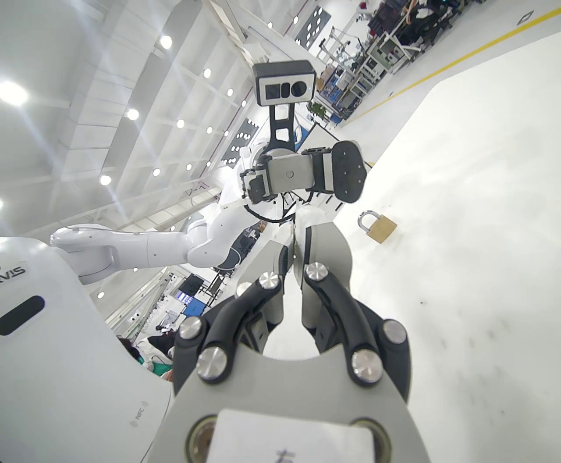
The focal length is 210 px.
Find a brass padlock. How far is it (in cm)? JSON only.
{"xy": [382, 227], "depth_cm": 35.7}
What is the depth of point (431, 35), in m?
3.15
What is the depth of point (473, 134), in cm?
31.5
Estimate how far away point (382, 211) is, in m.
0.42
